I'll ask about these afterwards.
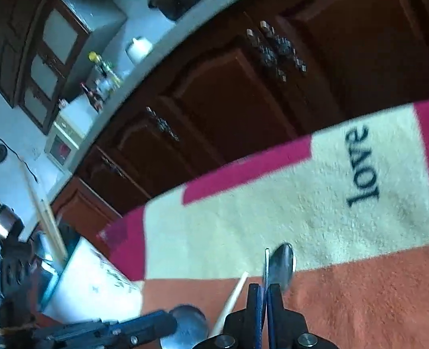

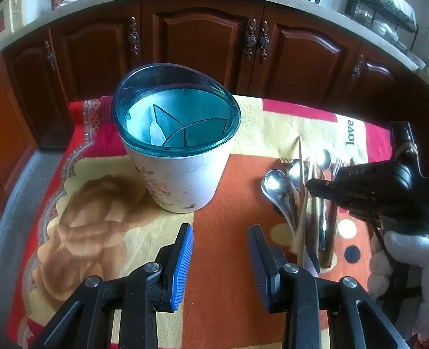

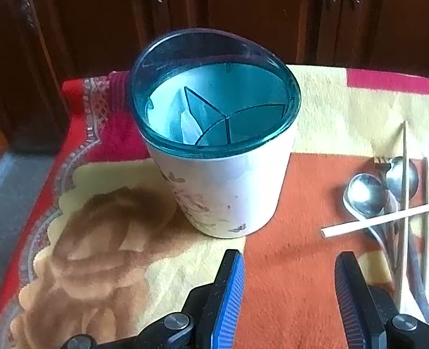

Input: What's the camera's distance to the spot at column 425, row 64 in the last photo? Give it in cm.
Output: 67.9 cm
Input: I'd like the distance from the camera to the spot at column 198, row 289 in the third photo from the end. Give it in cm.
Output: 22.7 cm
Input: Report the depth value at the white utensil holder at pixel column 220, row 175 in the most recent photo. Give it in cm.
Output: 20.9 cm
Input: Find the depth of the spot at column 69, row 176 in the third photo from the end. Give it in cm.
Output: 121.9 cm
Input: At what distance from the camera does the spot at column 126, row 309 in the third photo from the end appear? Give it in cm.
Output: 26.4 cm
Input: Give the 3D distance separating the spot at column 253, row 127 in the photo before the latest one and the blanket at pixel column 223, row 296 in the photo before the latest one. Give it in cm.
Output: 25.7 cm
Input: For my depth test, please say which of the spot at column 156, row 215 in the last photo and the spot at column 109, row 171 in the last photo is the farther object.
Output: The spot at column 109, row 171 in the last photo
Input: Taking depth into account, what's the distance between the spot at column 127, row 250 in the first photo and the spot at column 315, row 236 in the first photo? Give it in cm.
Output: 31.5 cm
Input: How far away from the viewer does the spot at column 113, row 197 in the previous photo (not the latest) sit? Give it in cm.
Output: 24.9 cm
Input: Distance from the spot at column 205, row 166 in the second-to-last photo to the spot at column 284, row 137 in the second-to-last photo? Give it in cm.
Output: 20.8 cm
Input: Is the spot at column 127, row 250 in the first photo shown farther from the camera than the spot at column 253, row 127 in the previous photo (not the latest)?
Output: Yes
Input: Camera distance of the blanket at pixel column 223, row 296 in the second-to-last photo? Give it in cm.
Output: 18.3 cm
